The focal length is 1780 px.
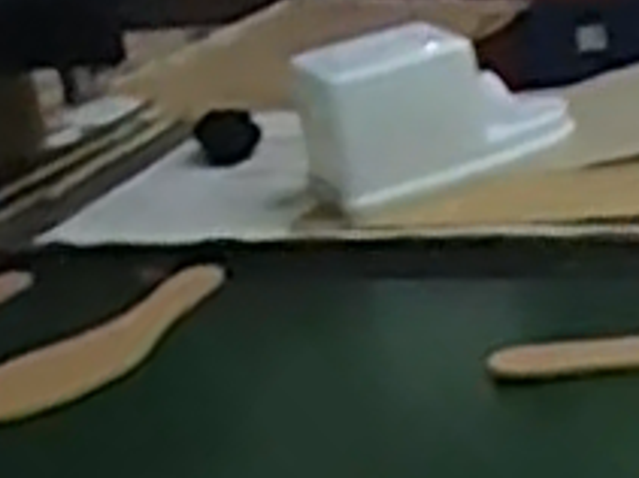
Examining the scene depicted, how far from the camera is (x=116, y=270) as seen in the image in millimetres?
1234

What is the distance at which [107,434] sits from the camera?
3.545 ft

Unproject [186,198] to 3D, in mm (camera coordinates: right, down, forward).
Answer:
(-105, -33, 1424)

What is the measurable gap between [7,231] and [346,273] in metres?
0.353

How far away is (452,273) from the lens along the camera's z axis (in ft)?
3.712

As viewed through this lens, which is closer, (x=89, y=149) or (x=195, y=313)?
(x=195, y=313)

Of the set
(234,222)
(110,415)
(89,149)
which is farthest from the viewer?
(89,149)

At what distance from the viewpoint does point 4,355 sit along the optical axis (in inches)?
45.94

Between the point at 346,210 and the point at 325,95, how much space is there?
0.082 meters

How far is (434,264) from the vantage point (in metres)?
1.150

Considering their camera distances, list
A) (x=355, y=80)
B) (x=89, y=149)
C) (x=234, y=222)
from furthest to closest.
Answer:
(x=89, y=149) → (x=234, y=222) → (x=355, y=80)

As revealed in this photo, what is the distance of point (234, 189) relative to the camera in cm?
144.5

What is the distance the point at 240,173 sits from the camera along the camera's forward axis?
1.443 meters

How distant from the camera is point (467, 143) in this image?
1.246 m

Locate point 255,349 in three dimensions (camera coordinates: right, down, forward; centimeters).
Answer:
(-4.0, 6.9, 113.3)

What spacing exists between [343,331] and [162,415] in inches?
4.86

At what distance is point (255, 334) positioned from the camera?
1.145 m

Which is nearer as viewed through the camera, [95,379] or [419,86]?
[95,379]

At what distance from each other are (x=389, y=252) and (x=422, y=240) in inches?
0.95

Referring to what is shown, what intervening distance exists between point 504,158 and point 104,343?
1.003 feet

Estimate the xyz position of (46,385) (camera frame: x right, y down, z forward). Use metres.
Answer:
(-0.166, 0.089, 1.113)

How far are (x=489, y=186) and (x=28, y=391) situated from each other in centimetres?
34.5

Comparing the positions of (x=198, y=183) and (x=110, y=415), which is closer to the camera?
(x=110, y=415)
